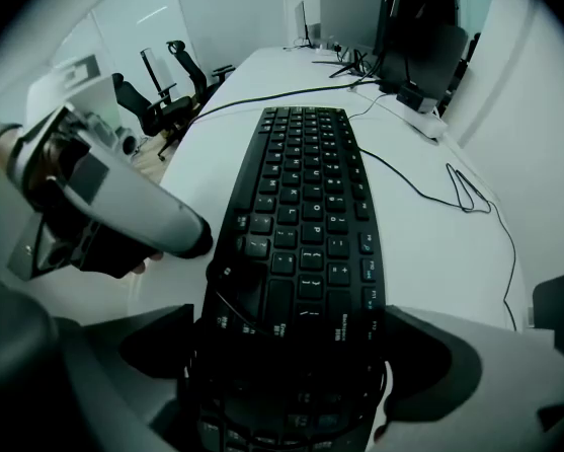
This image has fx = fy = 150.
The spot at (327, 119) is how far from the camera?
18.3cm
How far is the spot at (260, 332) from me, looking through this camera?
8.8cm
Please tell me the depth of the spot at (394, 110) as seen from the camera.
25.3cm
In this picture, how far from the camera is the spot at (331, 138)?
15.4cm
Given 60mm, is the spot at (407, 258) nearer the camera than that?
nope
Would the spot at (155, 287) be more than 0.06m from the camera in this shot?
yep
